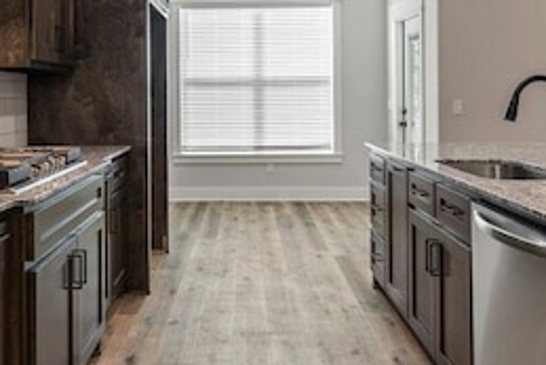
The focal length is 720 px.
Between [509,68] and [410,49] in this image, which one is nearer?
[509,68]

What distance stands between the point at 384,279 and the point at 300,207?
3.36 meters

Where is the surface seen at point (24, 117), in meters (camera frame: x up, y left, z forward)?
(0.39, 1.47, 4.11)

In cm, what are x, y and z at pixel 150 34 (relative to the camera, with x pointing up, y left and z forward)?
(95, 79, 446)

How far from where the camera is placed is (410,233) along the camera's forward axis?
142 inches

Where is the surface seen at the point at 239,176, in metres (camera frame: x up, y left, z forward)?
(0.09, 0.38, 7.90)

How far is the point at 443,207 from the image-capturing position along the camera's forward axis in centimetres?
300

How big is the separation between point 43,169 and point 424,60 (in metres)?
4.34

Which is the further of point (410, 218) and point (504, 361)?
point (410, 218)

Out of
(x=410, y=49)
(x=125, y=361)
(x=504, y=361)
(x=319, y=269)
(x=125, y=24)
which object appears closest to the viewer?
(x=504, y=361)

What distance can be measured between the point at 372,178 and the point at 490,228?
2.21 metres

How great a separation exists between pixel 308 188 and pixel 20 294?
19.2 feet

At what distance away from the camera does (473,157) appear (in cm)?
377

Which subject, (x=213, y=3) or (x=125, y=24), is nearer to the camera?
(x=125, y=24)

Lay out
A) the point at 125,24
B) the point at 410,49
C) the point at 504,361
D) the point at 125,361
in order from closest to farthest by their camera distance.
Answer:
the point at 504,361 → the point at 125,361 → the point at 125,24 → the point at 410,49

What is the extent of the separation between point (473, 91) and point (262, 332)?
9.97 ft

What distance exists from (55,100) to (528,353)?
9.88 ft

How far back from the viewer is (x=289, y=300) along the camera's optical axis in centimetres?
438

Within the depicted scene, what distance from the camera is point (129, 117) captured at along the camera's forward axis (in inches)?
166

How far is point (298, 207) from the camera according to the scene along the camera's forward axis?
7.63 meters

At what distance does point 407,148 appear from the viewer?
425 cm

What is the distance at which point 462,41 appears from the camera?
19.1 ft

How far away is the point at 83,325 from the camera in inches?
119
